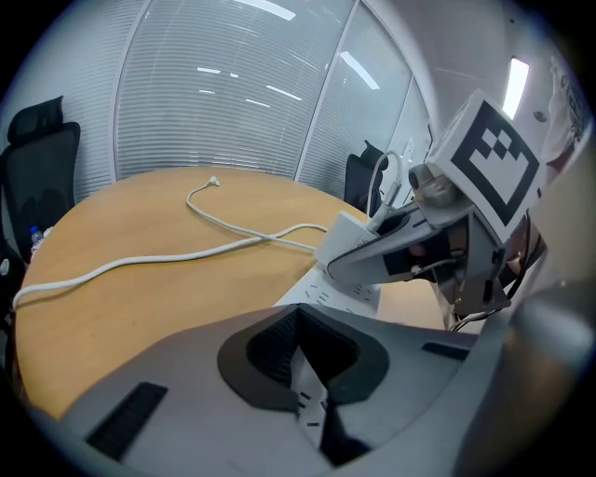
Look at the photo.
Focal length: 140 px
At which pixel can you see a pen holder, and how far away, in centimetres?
not in this picture
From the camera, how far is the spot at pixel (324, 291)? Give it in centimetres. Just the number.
14
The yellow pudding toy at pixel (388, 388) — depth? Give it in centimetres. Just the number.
no yellow pudding toy in this image
